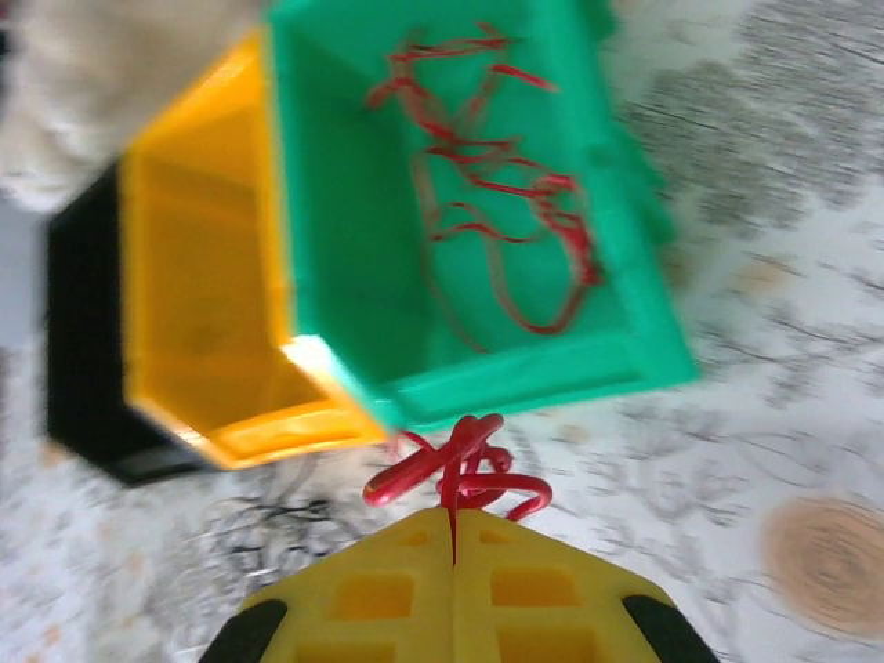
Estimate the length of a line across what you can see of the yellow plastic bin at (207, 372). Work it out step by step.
Real size ≈ 17.8 cm
Edge pixels: (162, 115), (269, 460)
Apparent size = √((269 - 162)² + (460 - 115)²) = 361 px
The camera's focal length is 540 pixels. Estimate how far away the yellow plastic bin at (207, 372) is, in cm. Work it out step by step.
Depth = focal length × real size / apparent size = 540 × 17.8 / 361 = 26.6 cm
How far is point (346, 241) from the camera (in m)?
0.21
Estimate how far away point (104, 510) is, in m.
0.43
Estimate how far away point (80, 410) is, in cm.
33.6
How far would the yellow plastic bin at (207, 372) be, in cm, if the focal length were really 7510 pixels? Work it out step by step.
Depth = focal length × real size / apparent size = 7510 × 17.8 / 361 = 370.3 cm
